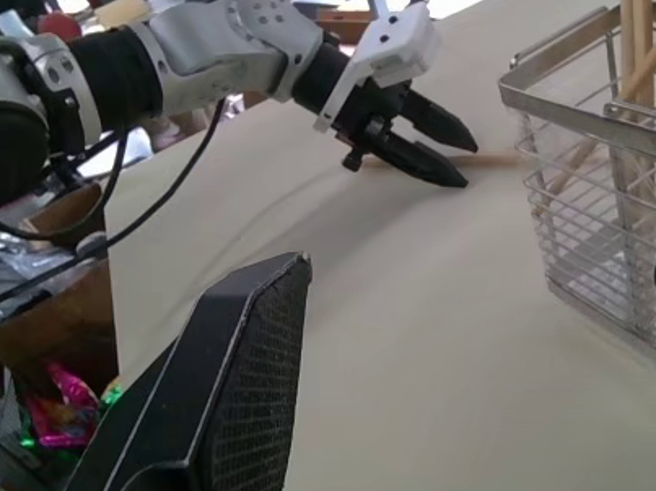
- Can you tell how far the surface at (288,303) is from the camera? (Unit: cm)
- 9.1 cm.
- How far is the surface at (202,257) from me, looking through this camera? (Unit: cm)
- 50.9 cm.
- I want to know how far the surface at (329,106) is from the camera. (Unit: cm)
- 44.1 cm.
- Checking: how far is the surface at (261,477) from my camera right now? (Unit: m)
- 0.074 m.
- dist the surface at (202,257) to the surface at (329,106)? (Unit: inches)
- 6.2 in.
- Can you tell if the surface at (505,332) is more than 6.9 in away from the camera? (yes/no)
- Yes.
